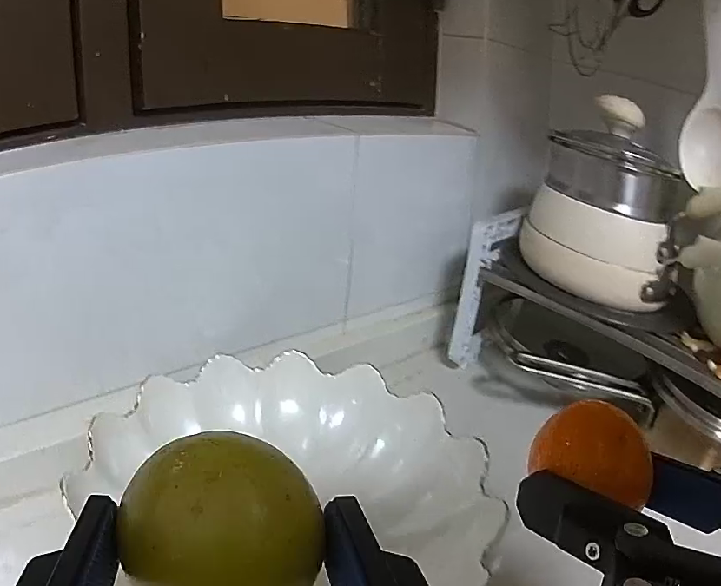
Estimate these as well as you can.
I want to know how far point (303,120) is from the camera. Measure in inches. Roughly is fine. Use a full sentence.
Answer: In this image, the depth of point (303,120) is roughly 19 inches.
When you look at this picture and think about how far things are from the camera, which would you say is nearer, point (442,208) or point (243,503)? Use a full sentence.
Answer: Of point (442,208) and point (243,503), nearest the camera position is point (243,503).
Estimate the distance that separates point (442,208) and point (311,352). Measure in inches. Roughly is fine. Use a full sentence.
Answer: The 3D distance between point (442,208) and point (311,352) comes to 9 inches.
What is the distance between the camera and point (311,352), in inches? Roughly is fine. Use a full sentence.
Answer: Measured from the camera, point (311,352) is 20 inches away.
